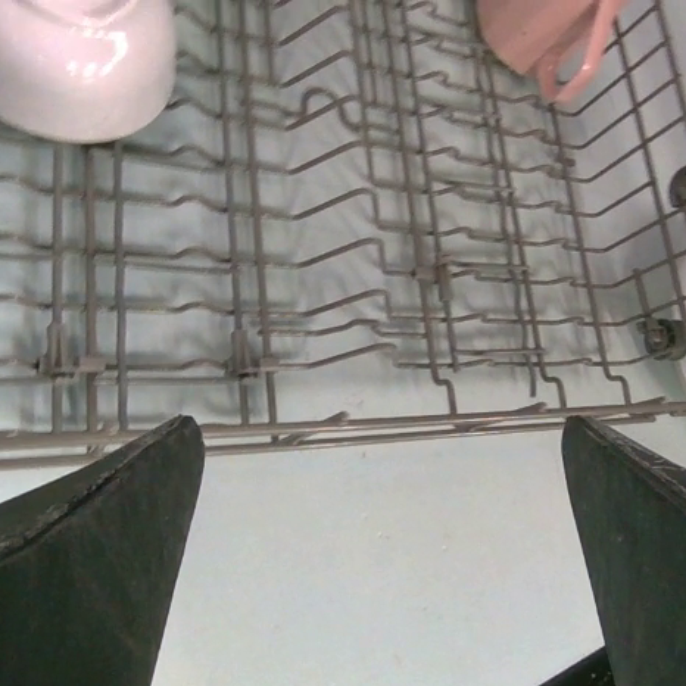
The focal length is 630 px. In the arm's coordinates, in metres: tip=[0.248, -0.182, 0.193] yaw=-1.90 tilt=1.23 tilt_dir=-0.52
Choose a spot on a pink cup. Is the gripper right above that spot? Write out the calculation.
Pink cup: at (532, 30)
Spot straight below the gripper: (205, 492)
Gap right in the picture ≈ 0.191 m
Gap up in the picture ≈ 0.321 m
Picture right, in the arm's axes = (cos(yaw), sin(yaw)) = (cos(-1.90), sin(-1.90)) = (-0.323, -0.946)
Picture up, in the arm's axes = (-sin(yaw), cos(yaw)) = (0.946, -0.323)
Move = gap right × picture right + gap up × picture up = 0.191 × (-0.323, -0.946) + 0.321 × (0.946, -0.323) = (0.242, -0.284) m
New position = tip + move = (0.248, -0.182) + (0.242, -0.284) = (0.490, -0.466) m
Distance to move = √(0.242² + (-0.284)²) = 0.373 m
Lined up (within 0.02 m)? 0.373 ≥ 0.02, so no
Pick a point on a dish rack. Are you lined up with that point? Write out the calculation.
Dish rack: at (358, 261)
Spot straight below the gripper: (205, 492)
Gap right in the picture ≈ 0.079 m
Gap up in the picture ≈ 0.138 m
Picture right, in the arm's axes = (cos(yaw), sin(yaw)) = (cos(-1.90), sin(-1.90)) = (-0.323, -0.946)
Picture up, in the arm's axes = (-sin(yaw), cos(yaw)) = (0.946, -0.323)
Move = gap right × picture right + gap up × picture up = 0.079 × (-0.323, -0.946) + 0.138 × (0.946, -0.323) = (0.105, -0.119) m
New position = tip + move = (0.248, -0.182) + (0.105, -0.119) = (0.353, -0.301) m
Distance to move = √(0.105² + (-0.119)²) = 0.159 m
Lined up (within 0.02 m)? 0.159 ≥ 0.02, so no
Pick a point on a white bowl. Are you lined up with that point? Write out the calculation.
White bowl: at (59, 62)
Spot straight below the gripper: (205, 492)
Gap right in the picture ≈ -0.088 m
Gap up in the picture ≈ 0.175 m
Picture right, in the arm's axes = (cos(yaw), sin(yaw)) = (cos(-1.90), sin(-1.90)) = (-0.323, -0.946)
Picture up, in the arm's axes = (-sin(yaw), cos(yaw)) = (0.946, -0.323)
Move = gap right × picture right + gap up × picture up = -0.088 × (-0.323, -0.946) + 0.175 × (0.946, -0.323) = (0.194, 0.027) m
New position = tip + move = (0.248, -0.182) + (0.194, 0.027) = (0.442, -0.155) m
Distance to move = √(0.194² + 0.027²) = 0.196 m
Lined up (within 0.02 m)? 0.196 ≥ 0.02, so no
